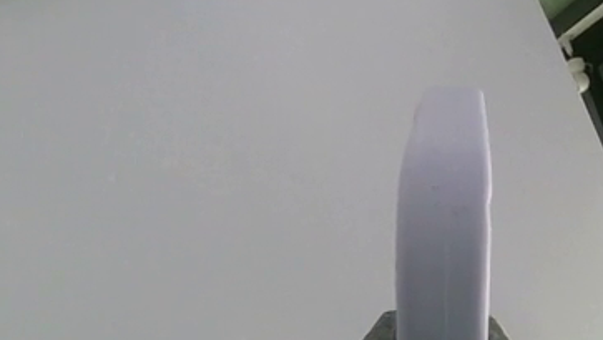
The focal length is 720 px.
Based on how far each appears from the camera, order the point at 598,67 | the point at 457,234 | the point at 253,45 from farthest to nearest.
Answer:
1. the point at 598,67
2. the point at 253,45
3. the point at 457,234

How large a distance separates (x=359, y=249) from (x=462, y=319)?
0.78 m

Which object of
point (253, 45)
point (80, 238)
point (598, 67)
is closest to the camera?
point (80, 238)

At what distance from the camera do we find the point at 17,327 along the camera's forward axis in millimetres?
803

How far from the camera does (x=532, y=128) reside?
936 millimetres

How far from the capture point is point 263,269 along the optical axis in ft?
2.79

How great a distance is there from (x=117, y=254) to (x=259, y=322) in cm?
17.1

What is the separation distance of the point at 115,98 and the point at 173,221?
15.3cm

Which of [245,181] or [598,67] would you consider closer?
[245,181]

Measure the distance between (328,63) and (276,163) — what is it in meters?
0.14

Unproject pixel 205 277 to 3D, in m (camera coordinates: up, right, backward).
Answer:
(-0.123, -0.105, -0.840)

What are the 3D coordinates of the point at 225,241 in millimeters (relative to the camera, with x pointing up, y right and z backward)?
(-83, -84, -852)

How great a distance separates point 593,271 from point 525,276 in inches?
3.99

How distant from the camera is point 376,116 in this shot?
0.91m

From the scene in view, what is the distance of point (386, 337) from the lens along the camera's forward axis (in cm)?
12.0

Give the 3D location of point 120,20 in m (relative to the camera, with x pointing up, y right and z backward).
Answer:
(0.168, -0.199, -0.895)

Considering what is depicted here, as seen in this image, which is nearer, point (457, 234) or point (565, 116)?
point (457, 234)

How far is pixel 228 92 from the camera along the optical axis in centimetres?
89.4

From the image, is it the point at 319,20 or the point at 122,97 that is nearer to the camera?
the point at 122,97

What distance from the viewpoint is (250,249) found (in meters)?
0.85

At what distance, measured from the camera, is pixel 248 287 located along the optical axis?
84.3 centimetres

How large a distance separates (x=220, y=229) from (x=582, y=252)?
46.7 centimetres

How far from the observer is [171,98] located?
88.3 cm
